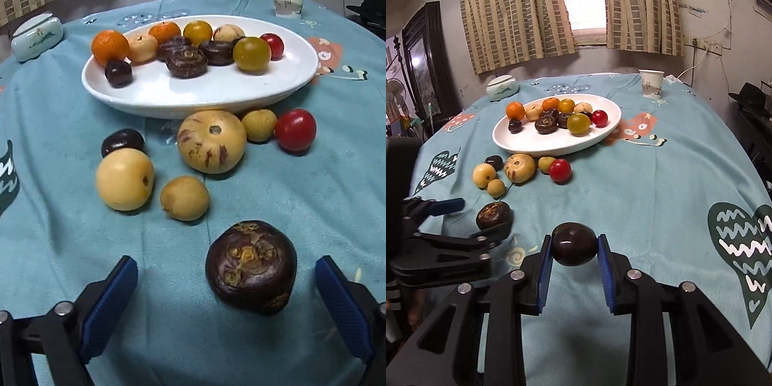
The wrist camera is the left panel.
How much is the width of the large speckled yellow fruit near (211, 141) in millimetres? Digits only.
45
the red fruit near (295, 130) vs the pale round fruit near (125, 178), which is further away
red fruit
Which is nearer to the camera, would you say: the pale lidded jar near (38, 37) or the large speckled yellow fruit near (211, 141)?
large speckled yellow fruit
